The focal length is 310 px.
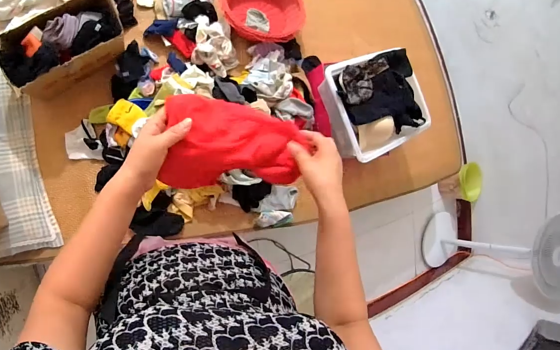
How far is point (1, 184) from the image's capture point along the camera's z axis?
57.4cm

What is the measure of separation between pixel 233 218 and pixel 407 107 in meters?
0.620

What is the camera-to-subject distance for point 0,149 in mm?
589

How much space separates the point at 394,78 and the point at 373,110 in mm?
138

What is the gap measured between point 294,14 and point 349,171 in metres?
0.558

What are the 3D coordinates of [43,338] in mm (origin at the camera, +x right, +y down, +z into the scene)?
(-254, 202, 237)

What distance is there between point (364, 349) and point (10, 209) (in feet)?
2.887

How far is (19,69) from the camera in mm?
501

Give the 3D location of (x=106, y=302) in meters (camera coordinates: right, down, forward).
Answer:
(-0.233, 0.191, 0.358)

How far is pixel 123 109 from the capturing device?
0.715 metres

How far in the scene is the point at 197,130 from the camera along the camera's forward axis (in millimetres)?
421

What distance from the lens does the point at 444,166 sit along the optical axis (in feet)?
3.965

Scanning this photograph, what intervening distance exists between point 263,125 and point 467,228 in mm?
2098

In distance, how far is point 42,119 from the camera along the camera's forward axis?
2.254 feet

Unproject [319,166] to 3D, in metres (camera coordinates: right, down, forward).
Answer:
(0.061, -0.012, 0.466)

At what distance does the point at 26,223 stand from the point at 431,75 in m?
1.654

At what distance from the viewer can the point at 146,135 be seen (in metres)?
0.374

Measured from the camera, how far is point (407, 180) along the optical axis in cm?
111.0
